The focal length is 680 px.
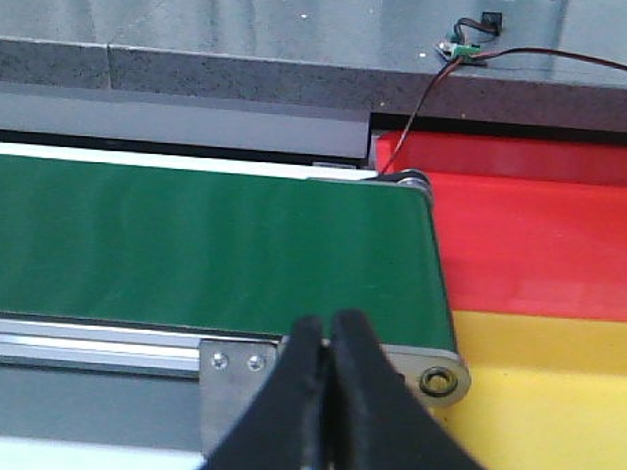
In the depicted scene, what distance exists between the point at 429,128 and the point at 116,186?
30.1 centimetres

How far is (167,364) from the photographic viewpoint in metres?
0.301

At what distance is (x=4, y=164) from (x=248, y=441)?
1.262 feet

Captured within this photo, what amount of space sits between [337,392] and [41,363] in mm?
252

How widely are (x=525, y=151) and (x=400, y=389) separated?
1.749ft

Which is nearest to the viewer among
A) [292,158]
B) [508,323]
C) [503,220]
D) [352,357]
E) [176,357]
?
[352,357]

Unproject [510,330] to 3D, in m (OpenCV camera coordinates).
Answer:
(0.109, 0.052, 0.378)

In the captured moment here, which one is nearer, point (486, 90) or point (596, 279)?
point (596, 279)

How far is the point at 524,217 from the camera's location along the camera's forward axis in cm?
53.8

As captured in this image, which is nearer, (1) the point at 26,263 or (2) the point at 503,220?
(1) the point at 26,263

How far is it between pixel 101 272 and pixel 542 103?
38.9 centimetres

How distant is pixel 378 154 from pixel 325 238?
0.719 ft

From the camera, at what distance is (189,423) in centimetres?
32.6

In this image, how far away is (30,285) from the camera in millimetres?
313

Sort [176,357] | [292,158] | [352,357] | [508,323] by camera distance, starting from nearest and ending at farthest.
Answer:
[352,357] < [176,357] < [508,323] < [292,158]

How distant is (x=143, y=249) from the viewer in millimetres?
343

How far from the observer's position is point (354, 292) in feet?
1.056

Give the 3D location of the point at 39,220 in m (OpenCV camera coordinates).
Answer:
(-0.144, -0.008, 0.359)

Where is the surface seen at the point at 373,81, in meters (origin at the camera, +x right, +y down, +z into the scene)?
(0.050, -0.127, 0.553)

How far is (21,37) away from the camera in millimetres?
557

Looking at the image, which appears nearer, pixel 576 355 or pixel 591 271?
pixel 576 355

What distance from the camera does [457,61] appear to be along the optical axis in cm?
55.5

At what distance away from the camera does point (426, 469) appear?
71 millimetres
